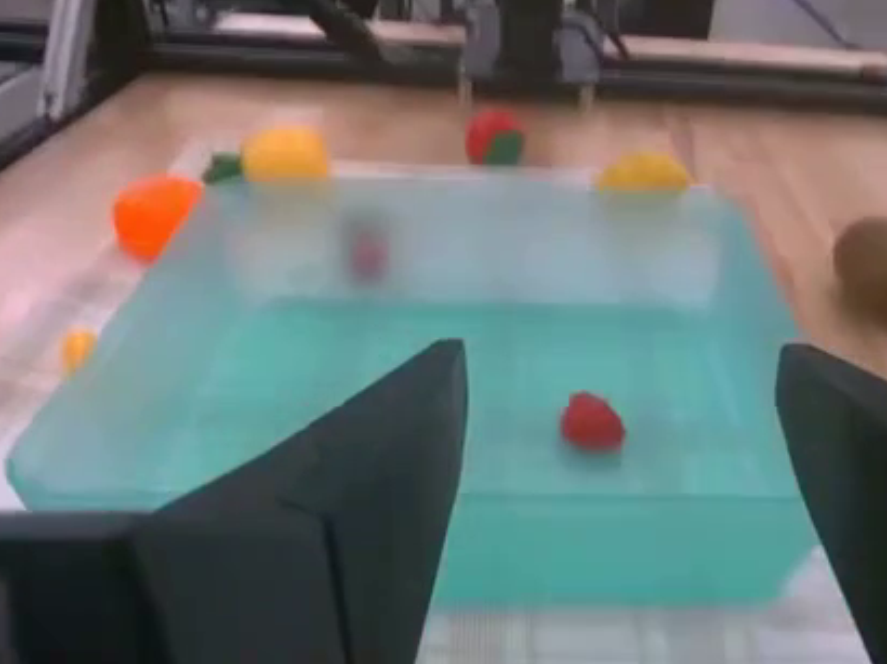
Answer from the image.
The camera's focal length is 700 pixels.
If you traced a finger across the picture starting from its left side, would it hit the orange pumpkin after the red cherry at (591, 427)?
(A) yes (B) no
(B) no
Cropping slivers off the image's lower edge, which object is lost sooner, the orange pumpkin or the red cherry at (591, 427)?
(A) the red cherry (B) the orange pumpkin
(A) the red cherry
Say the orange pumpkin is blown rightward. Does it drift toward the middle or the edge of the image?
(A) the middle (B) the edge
(A) the middle
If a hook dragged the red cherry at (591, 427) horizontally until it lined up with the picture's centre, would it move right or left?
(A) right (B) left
(B) left
